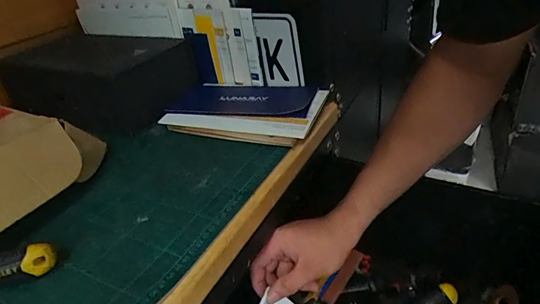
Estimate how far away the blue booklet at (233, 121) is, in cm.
54.2
